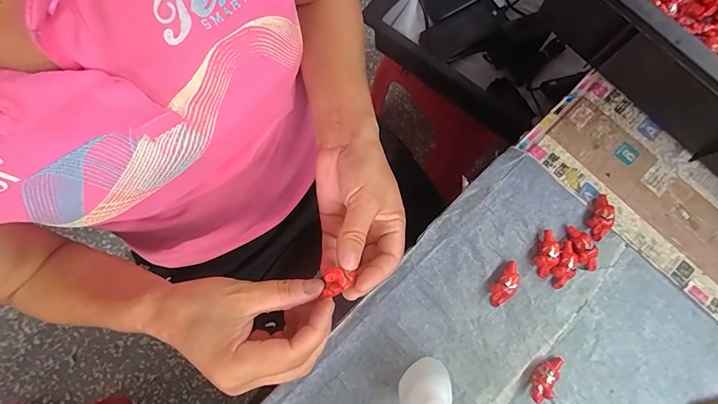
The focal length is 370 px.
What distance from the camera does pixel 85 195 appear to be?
0.246m

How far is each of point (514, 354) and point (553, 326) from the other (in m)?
0.043

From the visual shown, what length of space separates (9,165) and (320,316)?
0.199 meters

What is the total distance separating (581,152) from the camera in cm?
35.8

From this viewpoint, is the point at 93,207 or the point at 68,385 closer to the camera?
the point at 93,207

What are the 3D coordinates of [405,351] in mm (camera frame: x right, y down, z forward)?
(41, 131, 323)

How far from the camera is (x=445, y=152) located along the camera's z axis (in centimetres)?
73.1

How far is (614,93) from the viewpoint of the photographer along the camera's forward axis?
36.9 centimetres

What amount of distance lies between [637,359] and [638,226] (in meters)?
0.119

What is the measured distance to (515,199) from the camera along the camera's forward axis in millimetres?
348

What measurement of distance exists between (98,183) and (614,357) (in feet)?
1.414

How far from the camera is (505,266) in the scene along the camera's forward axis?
33.1 centimetres

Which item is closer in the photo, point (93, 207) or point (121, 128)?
point (121, 128)

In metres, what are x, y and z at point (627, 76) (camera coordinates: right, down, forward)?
(0.276, -0.129, 0.377)

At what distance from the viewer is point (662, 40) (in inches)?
11.20

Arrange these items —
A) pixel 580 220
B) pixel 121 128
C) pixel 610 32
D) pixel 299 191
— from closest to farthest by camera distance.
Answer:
pixel 121 128 → pixel 610 32 → pixel 580 220 → pixel 299 191

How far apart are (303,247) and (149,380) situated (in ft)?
2.645

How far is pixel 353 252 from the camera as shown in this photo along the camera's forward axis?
0.282 metres

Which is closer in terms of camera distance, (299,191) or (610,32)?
(610,32)

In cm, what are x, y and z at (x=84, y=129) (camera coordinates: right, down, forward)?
(-15.9, -4.2, 21.2)

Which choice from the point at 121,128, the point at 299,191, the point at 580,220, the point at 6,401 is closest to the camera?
the point at 121,128

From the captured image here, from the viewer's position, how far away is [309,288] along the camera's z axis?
0.268 m

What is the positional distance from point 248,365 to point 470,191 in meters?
0.247
